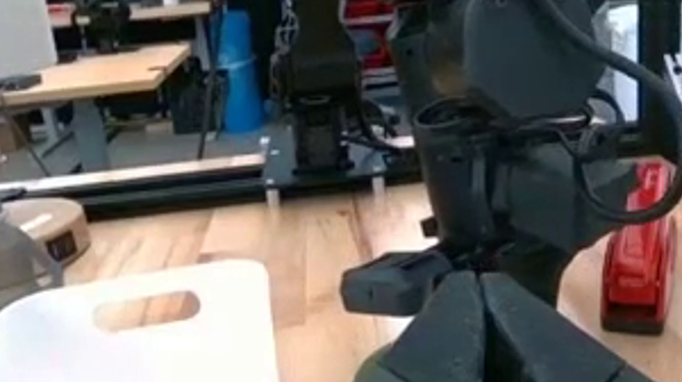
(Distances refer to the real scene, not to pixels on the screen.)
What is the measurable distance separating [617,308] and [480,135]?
0.167m

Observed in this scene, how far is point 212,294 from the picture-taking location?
1.420 ft

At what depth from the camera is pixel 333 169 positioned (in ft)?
2.502

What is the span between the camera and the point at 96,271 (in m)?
0.647

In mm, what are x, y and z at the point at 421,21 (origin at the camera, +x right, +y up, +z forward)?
(41, 84, 363)

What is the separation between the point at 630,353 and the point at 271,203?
16.13 inches

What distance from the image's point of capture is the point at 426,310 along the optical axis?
90mm

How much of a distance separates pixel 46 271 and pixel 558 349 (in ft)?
1.703

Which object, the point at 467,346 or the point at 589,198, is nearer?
the point at 467,346

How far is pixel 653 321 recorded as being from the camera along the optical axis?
437 millimetres

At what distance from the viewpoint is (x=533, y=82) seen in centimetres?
30.5

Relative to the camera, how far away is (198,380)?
1.419 ft

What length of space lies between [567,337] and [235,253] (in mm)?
581

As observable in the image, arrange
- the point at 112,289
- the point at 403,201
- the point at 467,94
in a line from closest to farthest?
the point at 467,94
the point at 112,289
the point at 403,201

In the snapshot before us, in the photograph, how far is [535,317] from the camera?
85 millimetres

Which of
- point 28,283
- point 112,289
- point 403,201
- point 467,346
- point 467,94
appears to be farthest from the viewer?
point 403,201

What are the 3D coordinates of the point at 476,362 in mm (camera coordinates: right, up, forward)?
(14, -18, 76)

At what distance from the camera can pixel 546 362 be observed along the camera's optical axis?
73mm

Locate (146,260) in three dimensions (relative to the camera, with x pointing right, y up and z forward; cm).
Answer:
(-16.5, -6.0, 65.4)

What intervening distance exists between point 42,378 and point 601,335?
0.324 m

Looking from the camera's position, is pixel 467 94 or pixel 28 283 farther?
pixel 28 283

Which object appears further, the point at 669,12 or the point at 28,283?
the point at 669,12
